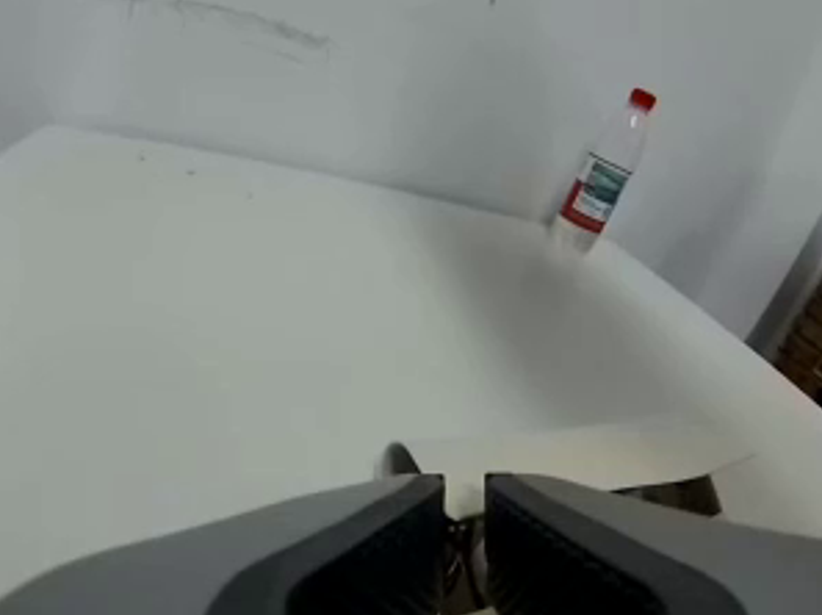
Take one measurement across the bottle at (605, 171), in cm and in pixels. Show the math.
Physical span ≈ 22.1 cm
Edge pixels: (569, 242), (647, 92)
Span in pixels = √((647 − 569)² + (242 − 92)²) = 169 px
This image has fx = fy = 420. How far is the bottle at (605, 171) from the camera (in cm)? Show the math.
Depth = focal length × physical span ÷ span in pixels = 420 × 22.1 ÷ 169 = 54.9 cm
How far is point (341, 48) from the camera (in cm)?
41.1
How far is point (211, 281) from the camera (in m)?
0.238
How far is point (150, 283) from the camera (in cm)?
21.2
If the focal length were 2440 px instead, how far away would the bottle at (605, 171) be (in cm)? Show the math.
Depth = focal length × physical span ÷ span in pixels = 2440 × 22.1 ÷ 169 = 319.1 cm
